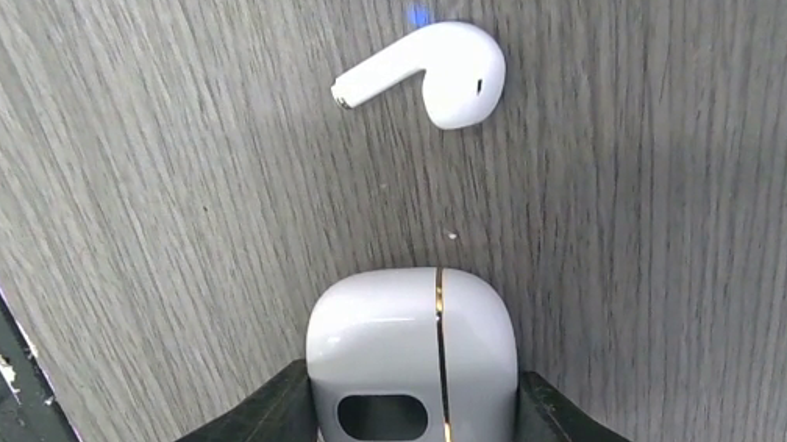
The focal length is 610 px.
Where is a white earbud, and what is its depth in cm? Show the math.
Location: (462, 64)
Edges: (370, 57), (501, 86)
Size in the image = √((501 − 370)² + (86 − 57)²) = 134 px
Actual size ≈ 2.5 cm
Distance from the camera = focal length × actual size / size in the image = 610 × 2.5 / 134 = 11.4 cm
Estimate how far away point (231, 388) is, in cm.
15.4
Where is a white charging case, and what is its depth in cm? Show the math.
Location: (411, 349)
Edges: (309, 378), (517, 378)
Size in the image = 517 − 309 = 208 px
Actual size ≈ 4.4 cm
Distance from the camera = focal length × actual size / size in the image = 610 × 4.4 / 208 = 12.9 cm
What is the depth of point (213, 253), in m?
0.136
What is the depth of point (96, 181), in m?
0.129
